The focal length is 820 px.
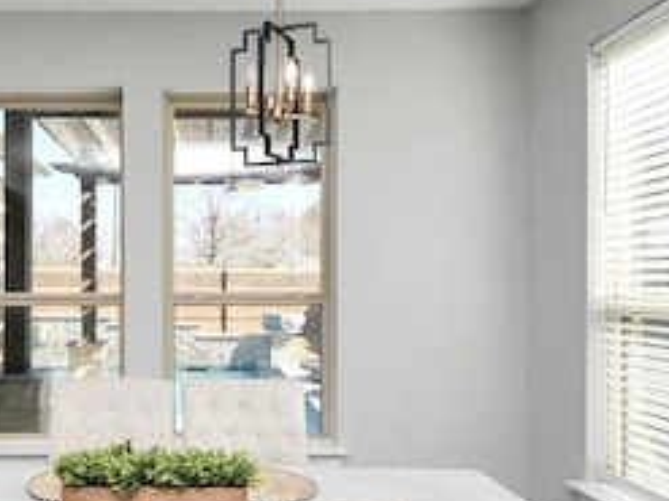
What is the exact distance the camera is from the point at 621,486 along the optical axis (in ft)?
10.5

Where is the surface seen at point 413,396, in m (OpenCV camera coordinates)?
(0.34, 0.68, 3.85)

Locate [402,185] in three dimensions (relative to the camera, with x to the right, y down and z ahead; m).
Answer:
(0.29, -0.29, 3.89)

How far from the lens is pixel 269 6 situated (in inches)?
147

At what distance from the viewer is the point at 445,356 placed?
388cm

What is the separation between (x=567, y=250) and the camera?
3.58m

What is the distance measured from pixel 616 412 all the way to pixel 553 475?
526 mm

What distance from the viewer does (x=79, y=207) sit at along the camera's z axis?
12.6 feet

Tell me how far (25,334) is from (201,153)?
1.23m

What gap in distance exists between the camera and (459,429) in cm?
388

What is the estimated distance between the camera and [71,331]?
3.80 m

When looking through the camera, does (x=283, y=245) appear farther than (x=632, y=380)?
Yes

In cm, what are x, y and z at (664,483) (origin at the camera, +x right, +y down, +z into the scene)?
(108, 79, 294)

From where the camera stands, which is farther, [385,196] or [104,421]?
[385,196]

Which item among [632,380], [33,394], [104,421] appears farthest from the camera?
[33,394]

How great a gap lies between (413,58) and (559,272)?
1.17 m

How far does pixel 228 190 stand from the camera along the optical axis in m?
3.94

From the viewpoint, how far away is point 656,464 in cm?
299

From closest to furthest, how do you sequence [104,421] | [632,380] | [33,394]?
[104,421] → [632,380] → [33,394]

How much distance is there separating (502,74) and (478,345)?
4.10 ft

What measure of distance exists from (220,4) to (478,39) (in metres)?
1.20

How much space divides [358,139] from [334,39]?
475mm

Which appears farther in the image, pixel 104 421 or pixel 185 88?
pixel 185 88
